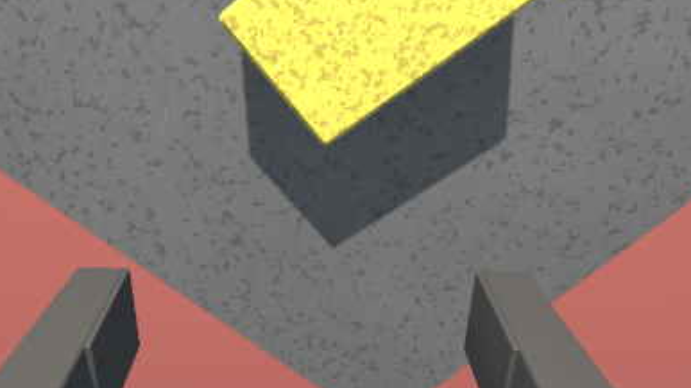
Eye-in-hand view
Tell me how far into the scene the surface at column 383, row 38 sits, measured from the camera.
(A) 19.0 centimetres
(B) 10.3 centimetres
(A) 19.0 centimetres
Can you tell me which is farther away, the surface at column 652, row 25 or the surface at column 684, row 319?
(A) the surface at column 652, row 25
(B) the surface at column 684, row 319
(B) the surface at column 684, row 319
I want to know how far the surface at column 328, row 59 is from the camera.
(A) 33.6 centimetres
(B) 19.4 centimetres
(B) 19.4 centimetres
